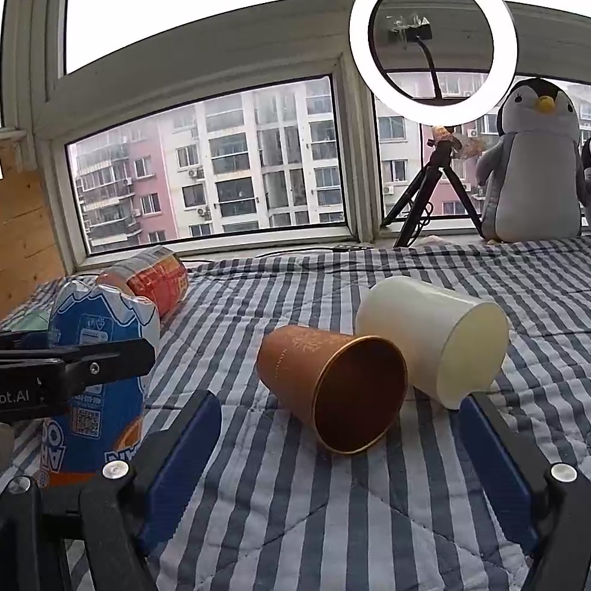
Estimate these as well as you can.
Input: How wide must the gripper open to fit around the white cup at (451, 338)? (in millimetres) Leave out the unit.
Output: 57
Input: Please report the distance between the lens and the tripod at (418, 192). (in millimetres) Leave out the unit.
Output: 522
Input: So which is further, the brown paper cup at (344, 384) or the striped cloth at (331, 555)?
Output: brown paper cup
